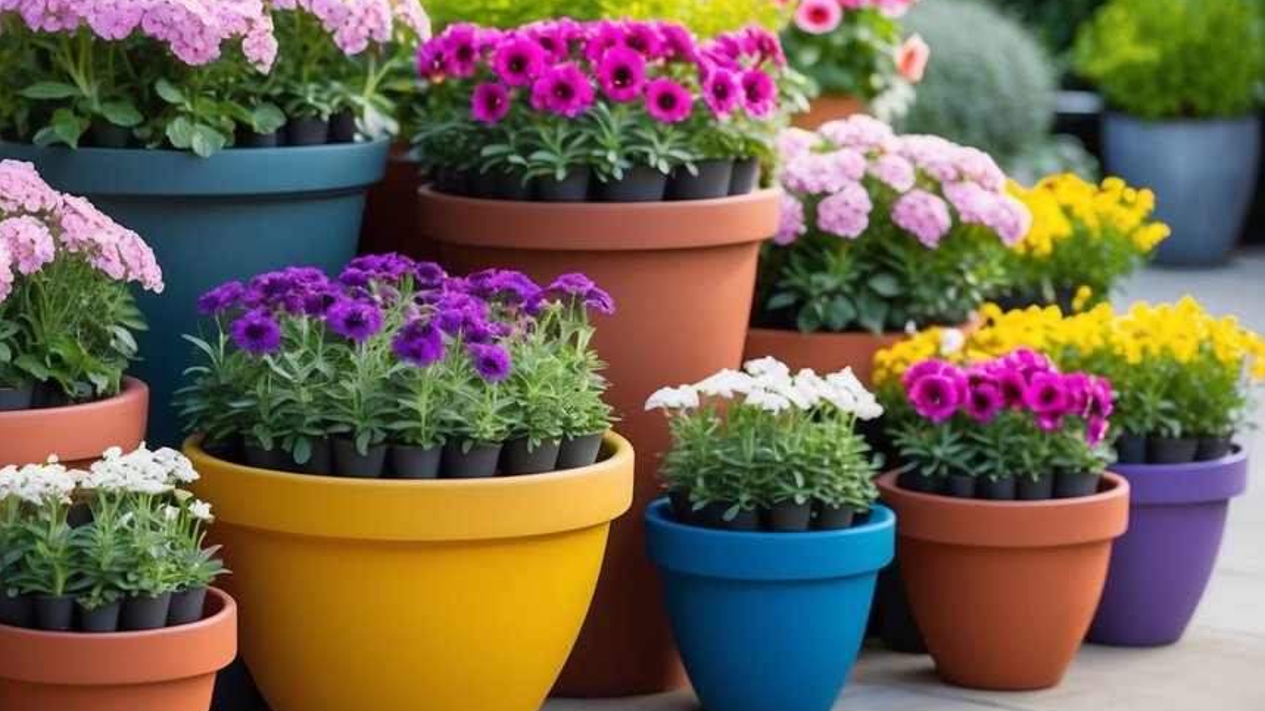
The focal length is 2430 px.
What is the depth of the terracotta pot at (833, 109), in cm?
541.8
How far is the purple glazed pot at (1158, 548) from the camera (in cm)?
421.1
